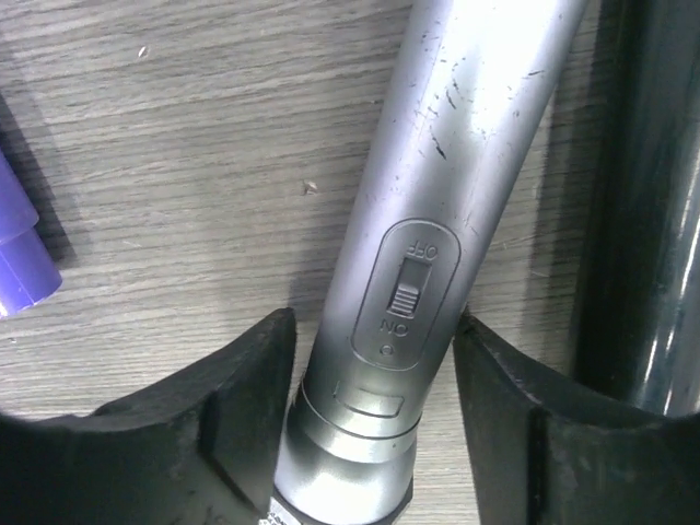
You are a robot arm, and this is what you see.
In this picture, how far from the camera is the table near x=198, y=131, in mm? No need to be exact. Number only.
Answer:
132
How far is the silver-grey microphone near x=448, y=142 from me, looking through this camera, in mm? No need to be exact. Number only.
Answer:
90
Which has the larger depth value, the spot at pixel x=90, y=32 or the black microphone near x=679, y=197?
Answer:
spot at pixel x=90, y=32
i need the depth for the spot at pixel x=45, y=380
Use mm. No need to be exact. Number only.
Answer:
184
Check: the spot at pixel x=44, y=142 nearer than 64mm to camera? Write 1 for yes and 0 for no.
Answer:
0
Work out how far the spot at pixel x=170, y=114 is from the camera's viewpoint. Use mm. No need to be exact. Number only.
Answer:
131
